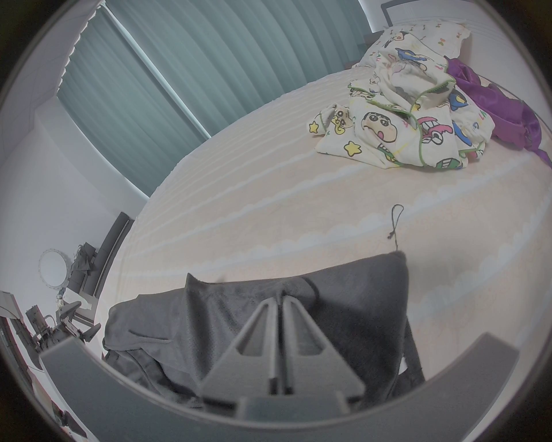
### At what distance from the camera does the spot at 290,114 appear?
42.8 centimetres

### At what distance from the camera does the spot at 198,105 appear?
108.7 centimetres

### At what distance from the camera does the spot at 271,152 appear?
29.2 centimetres

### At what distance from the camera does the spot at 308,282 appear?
10.2 centimetres

